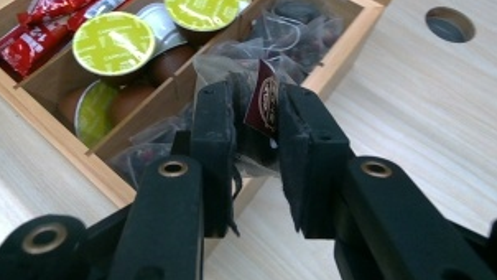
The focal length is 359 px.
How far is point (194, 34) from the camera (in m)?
0.249
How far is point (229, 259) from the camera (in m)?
0.241
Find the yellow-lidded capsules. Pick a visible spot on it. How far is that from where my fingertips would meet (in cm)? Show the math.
Where the fingertips would meet: at (251, 109), depth ≈ 11.2 cm
Yellow-lidded capsules: at (114, 43), depth ≈ 23.5 cm
Forward = object depth - fingertip depth = 23.5 - 11.2 = 12.3 cm
Right of the fingertips ≈ -8.0 cm
Down from the fingertips ≈ -3.6 cm
Total distance = √(forward² + right² + down²) = √(12.3² + (-8.0)² + (-3.6)²) = 15.1 cm
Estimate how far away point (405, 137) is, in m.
0.294
